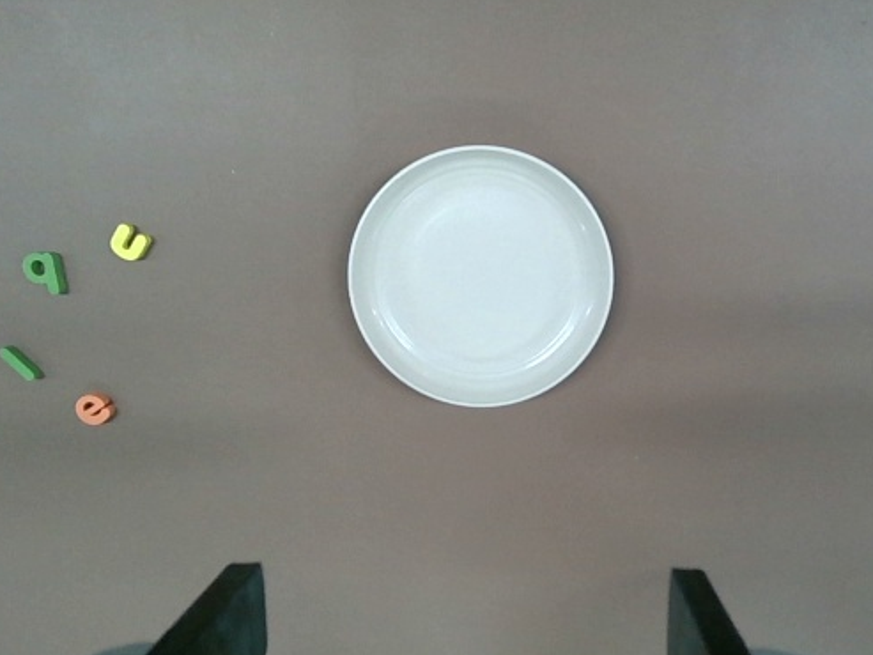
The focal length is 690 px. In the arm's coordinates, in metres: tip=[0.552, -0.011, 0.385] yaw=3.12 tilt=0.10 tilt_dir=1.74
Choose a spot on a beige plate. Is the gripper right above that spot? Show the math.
Beige plate: at (480, 275)
Spot straight below the gripper: (489, 304)
Offset right in the picture ≈ -0.007 m
Offset up in the picture ≈ 0.024 m
Picture right, in the arm's axes = (cos(yaw), sin(yaw)) = (cos(3.12), sin(3.12)) = (-1.000, 0.022)
Picture up, in the arm's axes = (-sin(yaw), cos(yaw)) = (-0.022, -1.000)
Move = offset right × picture right + offset up × picture up = -0.007 × (-1.000, 0.022) + 0.024 × (-0.022, -1.000) = (0.006, -0.024) m
Goal = tip + move = (0.552, -0.011) + (0.006, -0.024) = (0.558, -0.035) m
Length of the move = √(0.006² + (-0.024)²) = 0.025 m
Lined up (within 0.02 m)? 0.025 ≥ 0.02, so no
